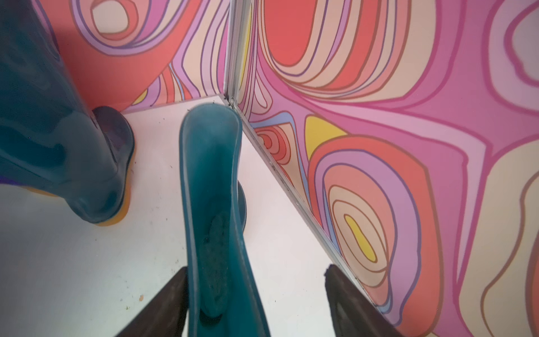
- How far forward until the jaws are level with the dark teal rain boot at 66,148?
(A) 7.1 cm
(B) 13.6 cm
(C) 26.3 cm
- B
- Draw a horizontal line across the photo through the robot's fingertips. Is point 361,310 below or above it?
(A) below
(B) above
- A
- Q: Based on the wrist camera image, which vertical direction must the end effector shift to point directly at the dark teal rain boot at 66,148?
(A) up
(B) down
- A
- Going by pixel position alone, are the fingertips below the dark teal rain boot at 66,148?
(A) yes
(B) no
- A
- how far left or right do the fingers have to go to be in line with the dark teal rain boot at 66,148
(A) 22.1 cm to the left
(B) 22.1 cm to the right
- A
